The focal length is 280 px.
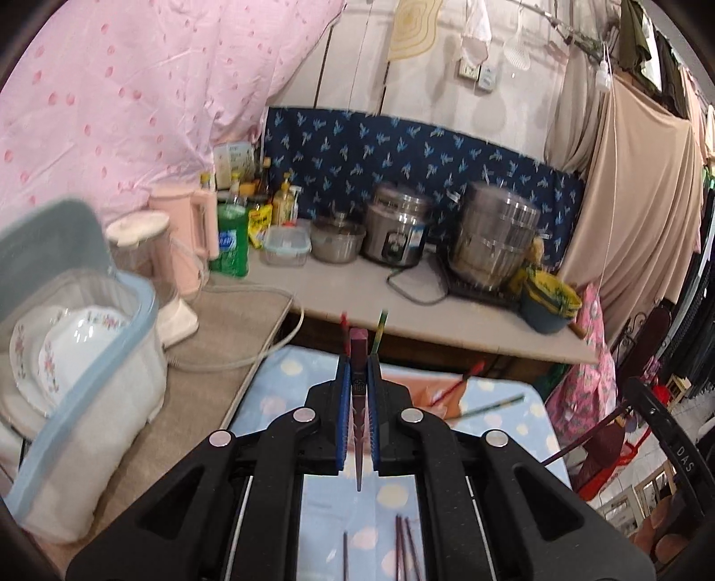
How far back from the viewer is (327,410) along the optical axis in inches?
3.23

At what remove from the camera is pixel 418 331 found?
0.689 meters

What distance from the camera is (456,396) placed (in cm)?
41.0

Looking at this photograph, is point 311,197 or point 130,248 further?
point 311,197

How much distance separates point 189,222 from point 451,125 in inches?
43.04

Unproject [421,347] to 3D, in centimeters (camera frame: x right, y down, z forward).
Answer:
(19.7, 17.9, 83.6)

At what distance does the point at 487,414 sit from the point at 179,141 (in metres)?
1.009

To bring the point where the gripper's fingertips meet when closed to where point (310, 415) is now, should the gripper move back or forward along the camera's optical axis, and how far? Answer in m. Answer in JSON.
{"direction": "back", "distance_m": 0.057}

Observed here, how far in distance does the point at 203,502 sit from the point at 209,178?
3.293 feet

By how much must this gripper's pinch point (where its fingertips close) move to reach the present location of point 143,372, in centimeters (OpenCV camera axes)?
(-26.4, 6.7, 11.9)

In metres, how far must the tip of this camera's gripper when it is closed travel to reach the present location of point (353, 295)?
0.645

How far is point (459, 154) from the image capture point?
38.12 inches

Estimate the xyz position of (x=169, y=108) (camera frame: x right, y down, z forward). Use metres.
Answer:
(-0.455, -0.436, 0.433)

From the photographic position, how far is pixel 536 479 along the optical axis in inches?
1.69

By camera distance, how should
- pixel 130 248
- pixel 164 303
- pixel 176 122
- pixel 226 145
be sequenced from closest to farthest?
pixel 130 248 → pixel 164 303 → pixel 176 122 → pixel 226 145

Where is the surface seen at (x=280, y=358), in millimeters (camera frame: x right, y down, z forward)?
(-171, 150, 574)

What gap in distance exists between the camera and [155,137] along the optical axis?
1.442ft

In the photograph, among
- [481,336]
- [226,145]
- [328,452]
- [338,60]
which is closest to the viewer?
[328,452]

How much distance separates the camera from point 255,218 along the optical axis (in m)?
0.897

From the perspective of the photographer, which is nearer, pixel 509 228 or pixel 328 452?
pixel 328 452

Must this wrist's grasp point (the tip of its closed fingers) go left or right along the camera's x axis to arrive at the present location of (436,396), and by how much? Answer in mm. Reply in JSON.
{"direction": "right", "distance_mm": 129}

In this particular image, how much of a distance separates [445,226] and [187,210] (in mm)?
1007

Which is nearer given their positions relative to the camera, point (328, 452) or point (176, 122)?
point (328, 452)

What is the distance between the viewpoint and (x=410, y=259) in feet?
3.126

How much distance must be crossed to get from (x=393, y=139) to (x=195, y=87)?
757 mm

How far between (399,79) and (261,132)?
647 millimetres

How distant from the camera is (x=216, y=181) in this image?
87.6cm
